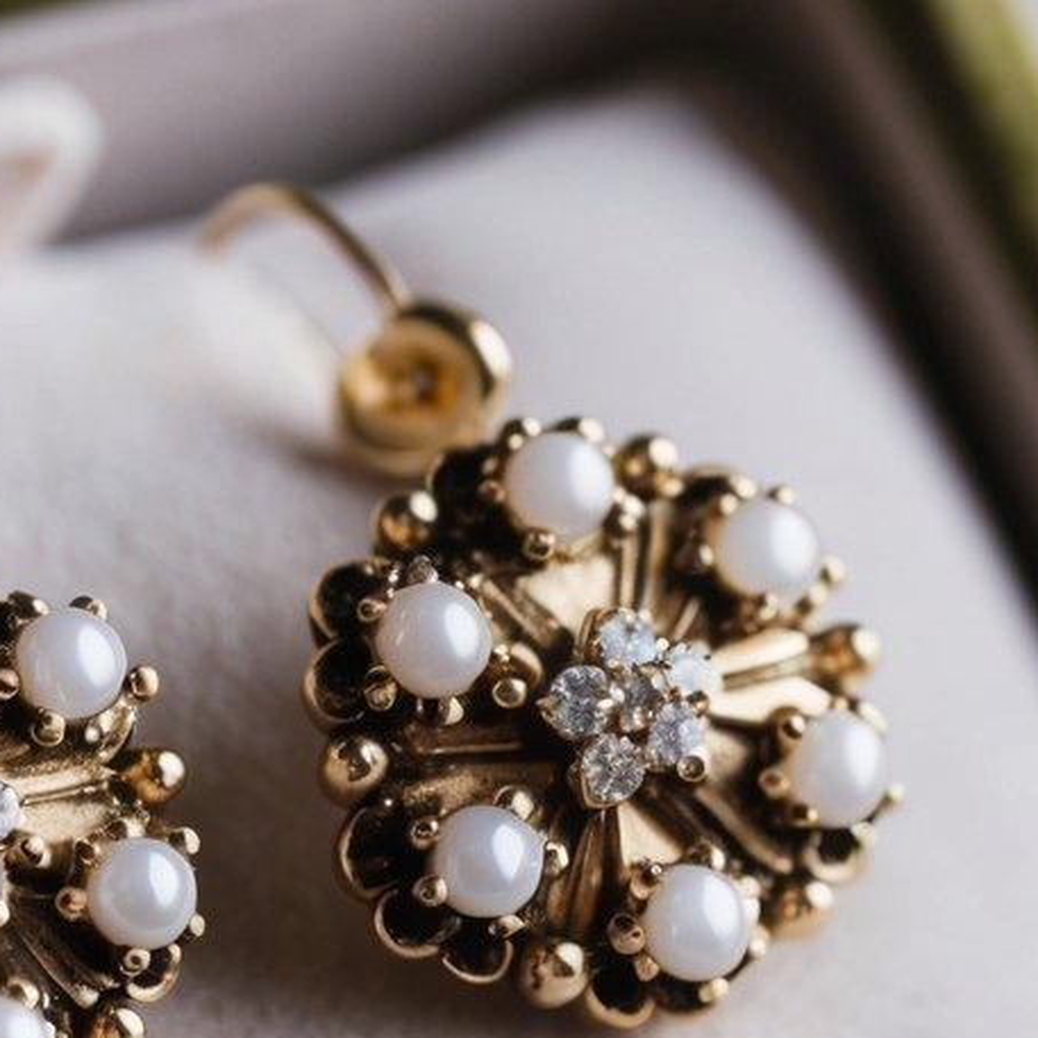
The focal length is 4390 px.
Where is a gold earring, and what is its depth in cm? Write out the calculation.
Position in the image: (578, 684)
Endpoints: (287, 187), (734, 973)
Apparent size = sqrt((734 - 287)**2 + (973 - 187)**2) = 904 px
Physical size ~ 2.5 cm
Distance = focal length * physical size / apparent size = 4390 * 2.5 / 904 = 12.1 cm
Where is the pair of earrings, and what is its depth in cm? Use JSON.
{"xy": [37, 839], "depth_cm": 11.7}
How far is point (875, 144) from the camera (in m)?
0.144
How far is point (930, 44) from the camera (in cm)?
14.1
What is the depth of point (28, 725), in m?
0.118
